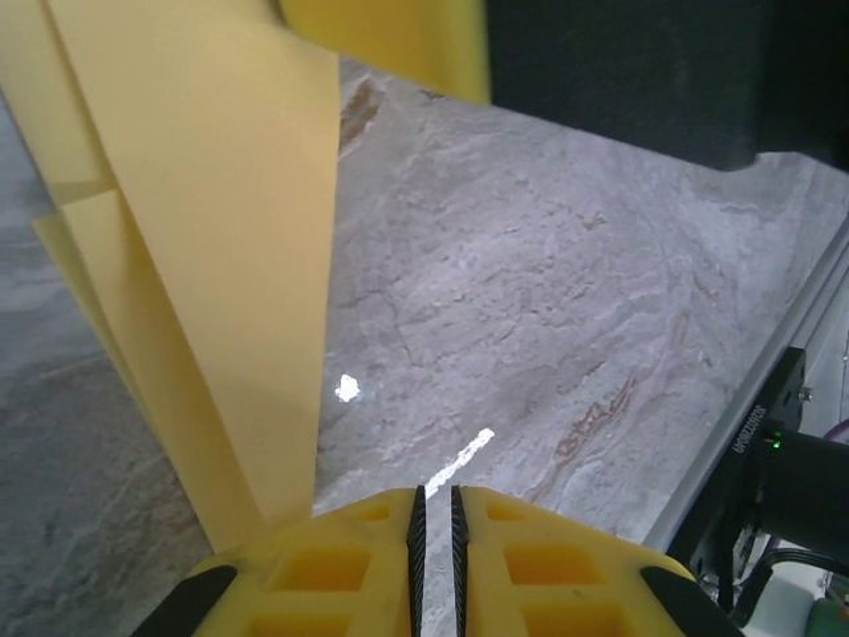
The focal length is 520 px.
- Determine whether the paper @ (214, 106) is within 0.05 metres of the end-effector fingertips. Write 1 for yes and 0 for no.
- 0
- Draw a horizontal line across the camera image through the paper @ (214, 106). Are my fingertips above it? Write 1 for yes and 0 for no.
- 0
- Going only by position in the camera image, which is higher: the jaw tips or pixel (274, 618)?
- the jaw tips
